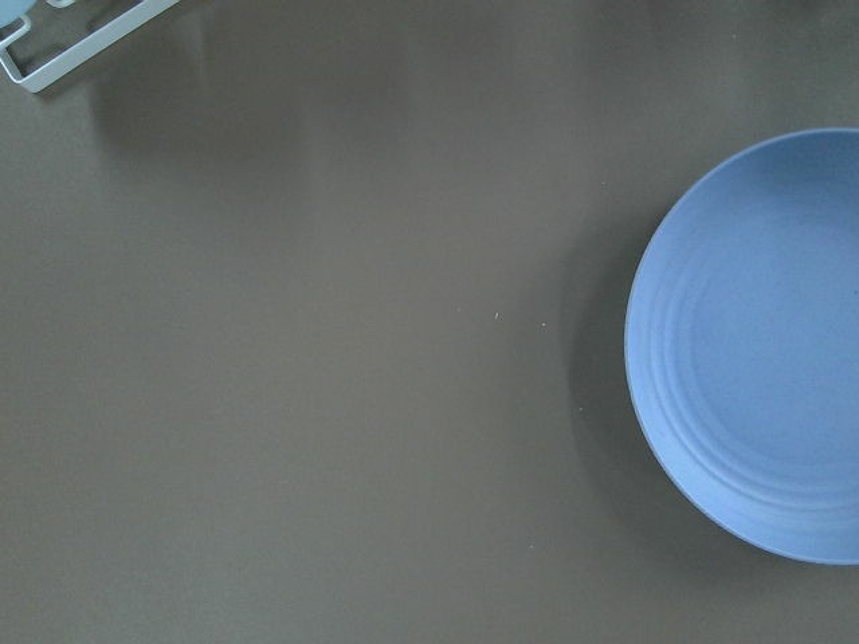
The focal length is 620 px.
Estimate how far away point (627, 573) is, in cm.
34.8
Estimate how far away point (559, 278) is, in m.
0.353
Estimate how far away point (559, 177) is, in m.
0.354
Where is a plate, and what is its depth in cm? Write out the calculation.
Location: (744, 309)
Opposite edges: (742, 153), (742, 537)
Span in pixels = 537 - 153 = 384 px
Physical span ≈ 19.9 cm
Distance from the camera = focal length × physical span / span in pixels = 620 × 19.9 / 384 = 32.1 cm
